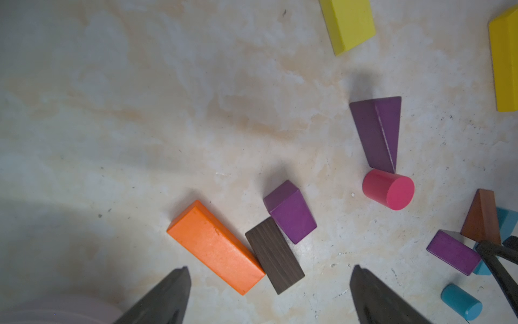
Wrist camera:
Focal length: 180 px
Looking from the camera, should the label 'the pink cylinder located at (389, 188) is on the left of the orange bar' be rejected? Yes
Which direction should the small purple block located at (285, 203) be nudged, right or left, to bring it sideways toward the orange bar in the picture? Left
A person faces the camera. To push the pink cylinder located at (389, 188) toward the small purple block located at (285, 203), which way should they slide it, their right or left? Right
